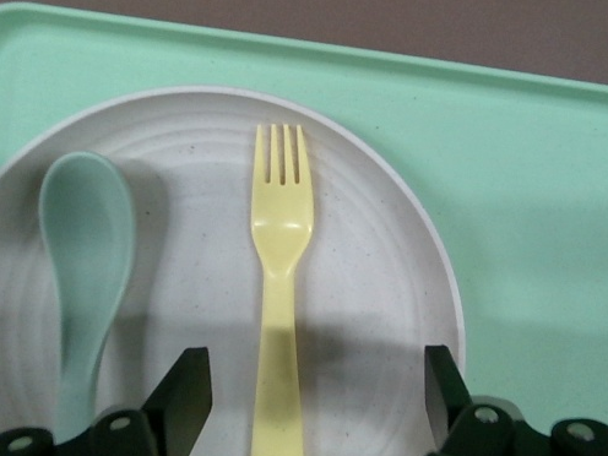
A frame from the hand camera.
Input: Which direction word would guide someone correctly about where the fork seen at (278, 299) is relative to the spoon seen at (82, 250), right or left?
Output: right
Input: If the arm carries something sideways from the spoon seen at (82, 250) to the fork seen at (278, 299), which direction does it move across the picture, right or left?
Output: right
